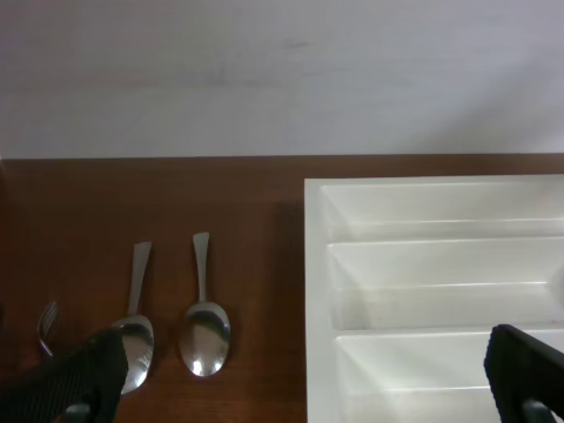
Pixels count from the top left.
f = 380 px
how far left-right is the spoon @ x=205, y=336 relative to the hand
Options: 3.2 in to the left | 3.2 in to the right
3.2 in to the left
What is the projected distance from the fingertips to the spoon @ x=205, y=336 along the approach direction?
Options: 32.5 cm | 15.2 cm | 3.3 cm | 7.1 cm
15.2 cm
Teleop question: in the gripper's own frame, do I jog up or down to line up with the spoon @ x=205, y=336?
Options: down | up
down
